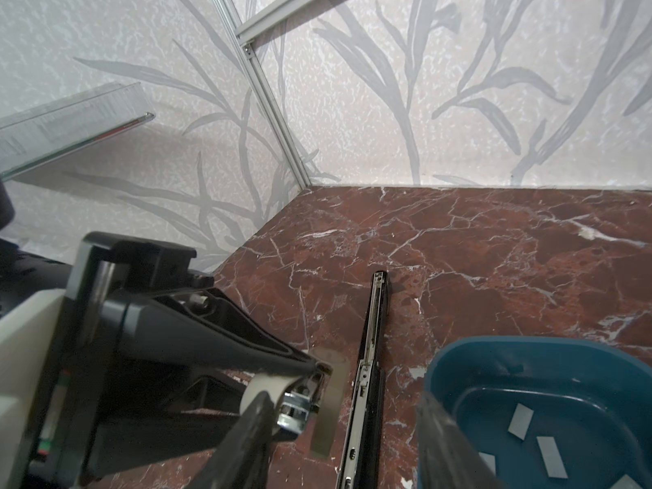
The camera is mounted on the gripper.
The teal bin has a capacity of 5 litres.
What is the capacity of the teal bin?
5 litres
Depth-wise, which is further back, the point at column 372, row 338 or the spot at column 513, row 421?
The point at column 372, row 338.
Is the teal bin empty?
No, it has pale flat pieces in it
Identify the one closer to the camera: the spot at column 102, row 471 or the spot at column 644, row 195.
The spot at column 102, row 471.
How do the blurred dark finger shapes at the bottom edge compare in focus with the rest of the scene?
They are much blurrier
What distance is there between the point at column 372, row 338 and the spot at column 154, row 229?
57.3 cm.
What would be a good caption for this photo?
A black robotic gripper reaches over a reddish-brown marbled surface beside a long metal rail and a teal bin.
